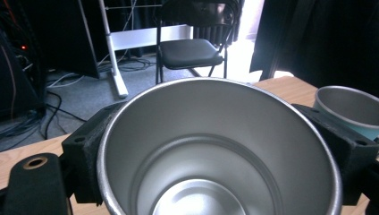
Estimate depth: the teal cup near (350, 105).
approx. 27.1 cm

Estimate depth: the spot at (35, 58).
approx. 150.9 cm

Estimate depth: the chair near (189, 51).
approx. 120.5 cm

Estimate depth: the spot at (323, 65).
approx. 136.9 cm

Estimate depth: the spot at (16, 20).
approx. 144.7 cm

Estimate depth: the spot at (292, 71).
approx. 160.2 cm

